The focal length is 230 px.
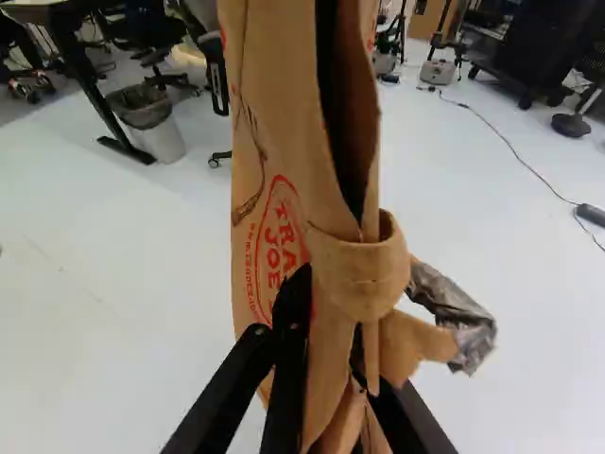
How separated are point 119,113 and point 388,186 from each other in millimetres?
1672

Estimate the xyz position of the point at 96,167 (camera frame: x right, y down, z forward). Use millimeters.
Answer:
(-1491, -484, 1543)

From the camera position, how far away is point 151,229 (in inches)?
48.43

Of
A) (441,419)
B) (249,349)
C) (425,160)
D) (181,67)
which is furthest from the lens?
(181,67)

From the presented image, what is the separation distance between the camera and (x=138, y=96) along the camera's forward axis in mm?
1409

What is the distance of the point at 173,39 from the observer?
164.9 centimetres

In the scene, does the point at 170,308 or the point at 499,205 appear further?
the point at 499,205

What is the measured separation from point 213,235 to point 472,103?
106.81 inches

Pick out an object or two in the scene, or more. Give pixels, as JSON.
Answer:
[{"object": "bag", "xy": [273, 181]}]

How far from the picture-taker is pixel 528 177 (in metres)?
1.53

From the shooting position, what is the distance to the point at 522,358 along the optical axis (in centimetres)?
86.1

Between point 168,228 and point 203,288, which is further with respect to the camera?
point 168,228

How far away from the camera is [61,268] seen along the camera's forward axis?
3.523 ft

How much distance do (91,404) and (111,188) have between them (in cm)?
122.3

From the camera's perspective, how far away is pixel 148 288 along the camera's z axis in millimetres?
1026

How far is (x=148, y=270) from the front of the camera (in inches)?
42.56

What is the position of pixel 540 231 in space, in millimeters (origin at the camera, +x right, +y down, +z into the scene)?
(1305, -34, 1247)

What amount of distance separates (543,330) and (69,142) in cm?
324.3
